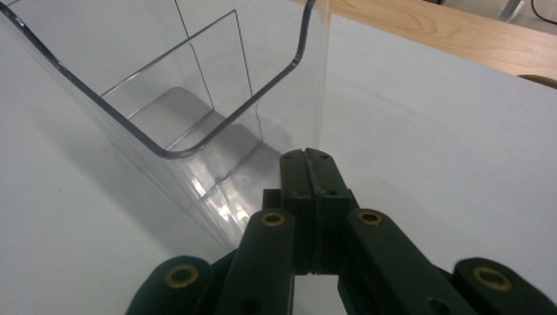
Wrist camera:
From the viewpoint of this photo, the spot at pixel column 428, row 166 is 0.15 m away.
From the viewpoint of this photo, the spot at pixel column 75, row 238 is 0.15 m away.
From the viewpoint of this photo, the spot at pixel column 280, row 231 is 0.07 m away.
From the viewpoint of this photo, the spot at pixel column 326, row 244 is 0.08 m away.
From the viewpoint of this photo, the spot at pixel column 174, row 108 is 0.19 m away.
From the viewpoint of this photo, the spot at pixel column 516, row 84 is 0.18 m away.
